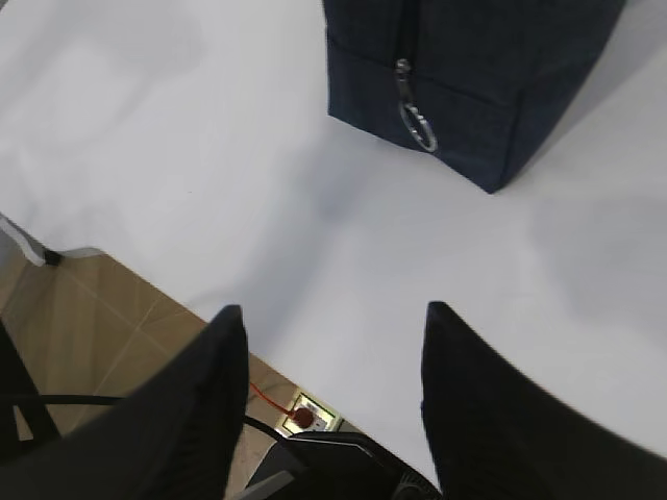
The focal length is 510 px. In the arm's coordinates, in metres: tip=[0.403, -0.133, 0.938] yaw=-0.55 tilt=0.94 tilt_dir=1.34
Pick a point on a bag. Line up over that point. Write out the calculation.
Bag: pixel (466, 82)
Spot straight below the gripper: (457, 411)
Offset right in the image: about 0.036 m
Offset up in the image: about 0.124 m
Image right, in the arm's axes = (cos(yaw), sin(yaw)) = (cos(-0.55), sin(-0.55)) = (0.853, -0.523)
Image up, in the arm's axes = (-sin(yaw), cos(yaw)) = (0.523, 0.853)
Move = offset right * image right + offset up * image up = 0.036 * (0.853, -0.523) + 0.124 * (0.523, 0.853) = (0.096, 0.087) m
Goal = tip + move = (0.403, -0.133) + (0.096, 0.087) = (0.499, -0.046) m
Distance to move = sqrt(0.096^2 + 0.087^2) = 0.130 m
Lined up before moving (within 0.02 m)? 0.130 >= 0.02, so no
